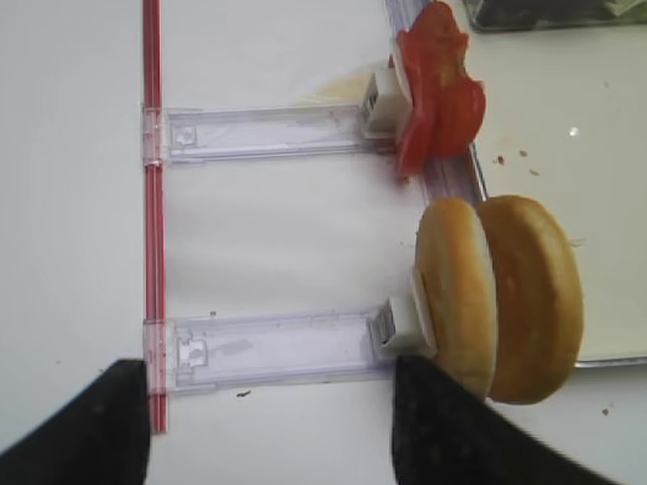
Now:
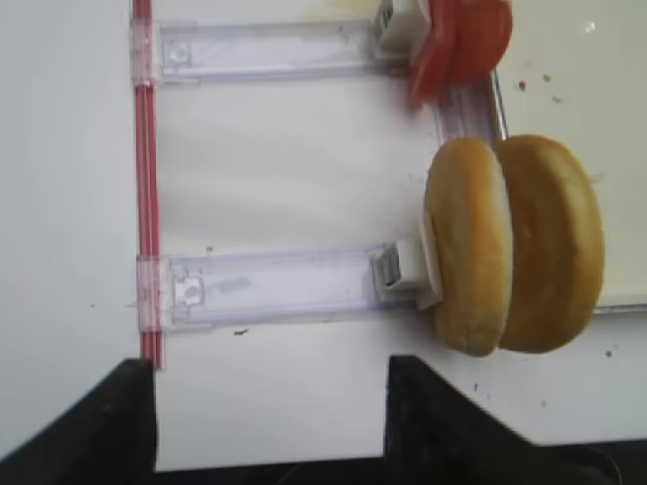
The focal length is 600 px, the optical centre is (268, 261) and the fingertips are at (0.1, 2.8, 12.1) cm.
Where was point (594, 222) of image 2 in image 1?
[570, 268]
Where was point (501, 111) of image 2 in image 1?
[481, 178]
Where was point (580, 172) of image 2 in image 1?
[555, 226]
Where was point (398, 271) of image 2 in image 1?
[392, 327]
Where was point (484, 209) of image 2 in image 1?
[466, 255]
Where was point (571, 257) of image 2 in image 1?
[552, 302]
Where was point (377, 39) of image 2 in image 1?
[365, 121]
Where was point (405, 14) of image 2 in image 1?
[389, 96]
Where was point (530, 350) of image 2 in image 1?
[524, 401]
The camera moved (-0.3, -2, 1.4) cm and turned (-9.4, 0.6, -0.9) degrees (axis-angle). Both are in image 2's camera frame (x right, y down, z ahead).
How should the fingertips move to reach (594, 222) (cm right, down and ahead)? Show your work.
Same point in image 1: (570, 268)
Lens distortion: small
Without the rotation = (570, 268) rotated by (9.4, -0.6, 0.9) degrees = (566, 174)
Parallax in y = 174 - 222 = -48 px
Pixels from centre = 174 - 261 = -87 px
Depth = (focal length * move down - pixels from centre * move ahead) / parallax = (600 * (-2) - (-87) * 1.4) / (-48) = (-1200 - (-121.8)) / (-48) = -1078.2 / (-48) = 22.5 cm
Right of the camera = (x - centre x) * depth / focal length = (594 - 268) * 22.5 / 600 = 12.2 cm
Down from the camera = (y - centre y) * depth / focal length = (222 - 261) * 22.5 / 600 = -1.5 cm
From the fingertips = (right, down, depth) - fingertips = (12.2, -1.5, 22.5) - (0.1, 2.8, 12.1) = (12.1, -4.3, 10.4) cm
If I closed now, would that point be between the fingertips? no
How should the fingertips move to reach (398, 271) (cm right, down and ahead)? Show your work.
Same point in image 1: (392, 327)
Lens distortion: small
Without the rotation = (392, 327) rotated by (9.4, -0.6, 0.9) degrees = (385, 230)
Parallax in y = 230 - 271 = -41 px
Pixels from centre = 230 - 261 = -31 px
Depth = (focal length * move down - pixels from centre * move ahead) / parallax = (600 * (-2) - (-31) * 1.4) / (-41) = (-1200 - (-43.4)) / (-41) = -1156.6 / (-41) = 28.2 cm
Right of the camera = (x - centre x) * depth / focal length = (398 - 268) * 28.2 / 600 = 6.1 cm
Down from the camera = (y - centre y) * depth / focal length = (271 - 261) * 28.2 / 600 = 0.5 cm
From the fingertips = (right, down, depth) - fingertips = (6.1, 0.5, 28.2) - (0.1, 2.8, 12.1) = (6.0, -2.3, 16.1) cm
If I closed now, would that point be between the fingertips? no
